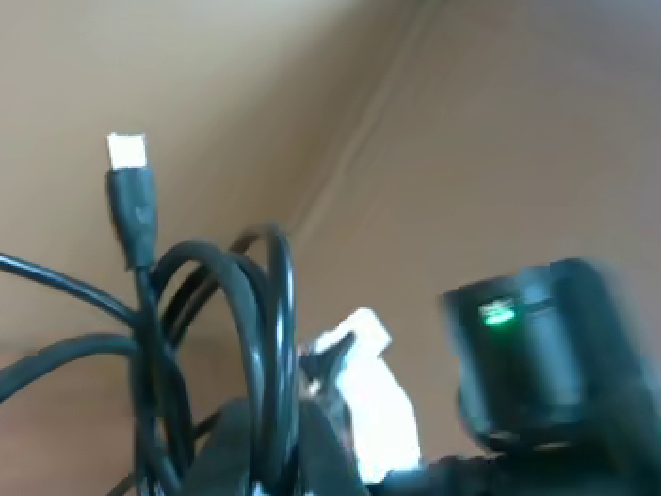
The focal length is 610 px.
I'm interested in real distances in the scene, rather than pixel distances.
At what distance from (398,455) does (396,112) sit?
0.727 meters

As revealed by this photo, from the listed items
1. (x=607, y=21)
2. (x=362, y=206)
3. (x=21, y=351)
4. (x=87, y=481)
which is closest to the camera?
(x=87, y=481)

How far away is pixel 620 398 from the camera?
240mm

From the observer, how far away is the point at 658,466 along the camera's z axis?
0.224m

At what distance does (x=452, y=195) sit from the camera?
35.06 inches

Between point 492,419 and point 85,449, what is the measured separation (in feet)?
1.761

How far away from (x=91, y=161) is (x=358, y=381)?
50.5 centimetres

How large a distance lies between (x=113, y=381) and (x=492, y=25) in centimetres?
72.3

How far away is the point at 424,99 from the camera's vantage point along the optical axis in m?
0.927

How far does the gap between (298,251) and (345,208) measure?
0.370ft

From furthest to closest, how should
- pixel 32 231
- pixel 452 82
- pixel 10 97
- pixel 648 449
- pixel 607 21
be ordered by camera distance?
1. pixel 452 82
2. pixel 607 21
3. pixel 32 231
4. pixel 10 97
5. pixel 648 449

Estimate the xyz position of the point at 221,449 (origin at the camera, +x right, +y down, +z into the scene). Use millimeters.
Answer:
(-14, 25, 76)

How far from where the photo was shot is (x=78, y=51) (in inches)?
23.49

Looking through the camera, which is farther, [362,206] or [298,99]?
[362,206]

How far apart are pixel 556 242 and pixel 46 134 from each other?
63.1 centimetres

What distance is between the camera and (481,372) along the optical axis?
0.879 ft

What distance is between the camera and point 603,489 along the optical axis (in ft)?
0.768

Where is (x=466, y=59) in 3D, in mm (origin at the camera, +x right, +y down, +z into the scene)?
(197, -276, 898)

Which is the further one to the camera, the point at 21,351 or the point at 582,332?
the point at 21,351

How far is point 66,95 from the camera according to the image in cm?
61.2

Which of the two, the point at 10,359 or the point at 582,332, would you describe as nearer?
the point at 582,332

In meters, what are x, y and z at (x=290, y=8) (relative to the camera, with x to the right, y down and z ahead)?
(-0.052, -0.309, 0.771)

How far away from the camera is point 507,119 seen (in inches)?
33.75
